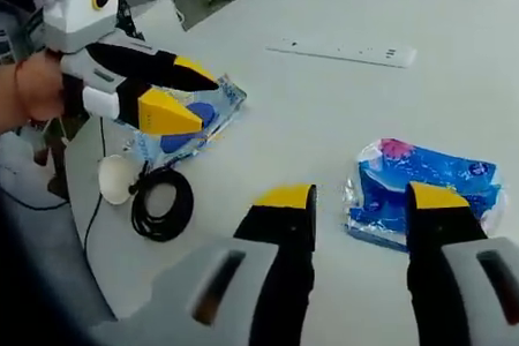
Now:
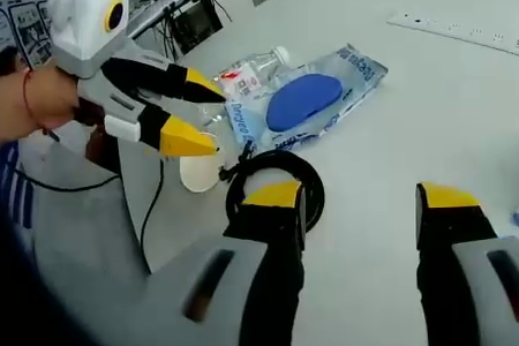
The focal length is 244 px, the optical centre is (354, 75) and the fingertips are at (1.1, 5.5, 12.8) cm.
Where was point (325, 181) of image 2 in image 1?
[196, 194]
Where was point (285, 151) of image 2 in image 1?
[170, 168]
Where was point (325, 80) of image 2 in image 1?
[204, 106]
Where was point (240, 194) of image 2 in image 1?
[142, 207]
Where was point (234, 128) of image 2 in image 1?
[138, 151]
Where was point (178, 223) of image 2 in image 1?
[109, 230]
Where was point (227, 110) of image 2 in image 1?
[135, 137]
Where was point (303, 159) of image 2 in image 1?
[182, 175]
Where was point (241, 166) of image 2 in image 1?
[141, 182]
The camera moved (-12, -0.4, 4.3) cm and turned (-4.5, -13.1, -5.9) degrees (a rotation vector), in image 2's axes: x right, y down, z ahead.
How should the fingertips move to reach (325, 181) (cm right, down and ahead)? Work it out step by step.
Same point in image 1: (196, 194)
Lens distortion: too large to triangulate
Depth by eye ≈ 23.2 cm
Right of the camera ≈ -3.0 cm
Down from the camera ≈ 10.8 cm
Offset = (right, down, depth) - fingertips = (-3.0, 10.8, 23.2) - (1.1, 5.5, 12.8) = (-4.1, 5.3, 10.4) cm
Between the fingers? no
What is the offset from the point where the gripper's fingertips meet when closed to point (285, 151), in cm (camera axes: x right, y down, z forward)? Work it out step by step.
Same point in image 1: (170, 168)
Lens distortion: too large to triangulate
Depth by eye ≈ 25.6 cm
Right of the camera ≈ -7.8 cm
Down from the camera ≈ 8.5 cm
Offset = (right, down, depth) - fingertips = (-7.8, 8.5, 25.6) - (1.1, 5.5, 12.8) = (-8.9, 3.0, 12.8) cm
Between the fingers? no
